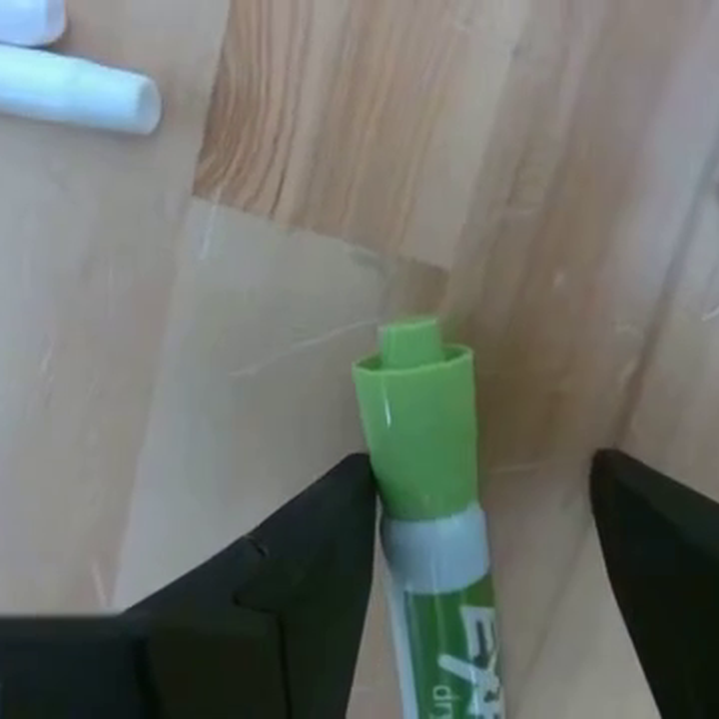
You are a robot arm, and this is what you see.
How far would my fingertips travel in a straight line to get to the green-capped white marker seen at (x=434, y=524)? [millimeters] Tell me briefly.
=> Measured from the fingertips, the green-capped white marker seen at (x=434, y=524) is 16 mm away.
